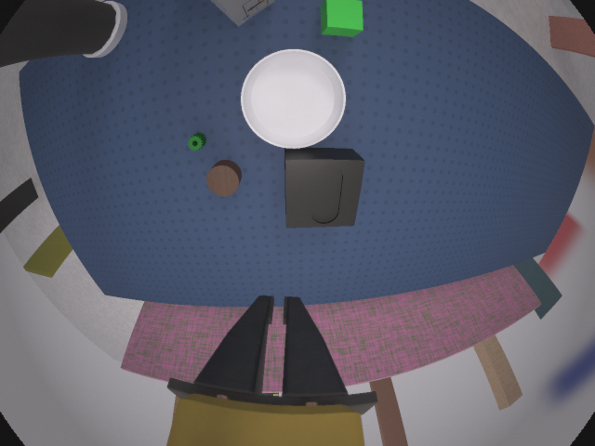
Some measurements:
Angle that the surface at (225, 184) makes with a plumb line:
90 deg
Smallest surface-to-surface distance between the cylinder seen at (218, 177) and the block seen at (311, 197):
61 mm
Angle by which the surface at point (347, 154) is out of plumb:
0 deg
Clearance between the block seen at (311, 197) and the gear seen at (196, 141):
106 mm
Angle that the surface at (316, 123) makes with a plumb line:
89 deg
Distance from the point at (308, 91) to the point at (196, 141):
159 mm
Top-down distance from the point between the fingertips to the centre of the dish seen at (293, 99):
108 mm
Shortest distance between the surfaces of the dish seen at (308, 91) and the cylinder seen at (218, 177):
54 mm
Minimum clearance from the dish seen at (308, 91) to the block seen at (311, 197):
5 mm
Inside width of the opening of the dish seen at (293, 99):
118 mm
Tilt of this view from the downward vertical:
35 deg
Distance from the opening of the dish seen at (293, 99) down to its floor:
17 mm
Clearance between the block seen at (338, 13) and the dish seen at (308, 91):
32 mm
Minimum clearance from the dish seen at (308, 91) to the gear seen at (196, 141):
63 mm
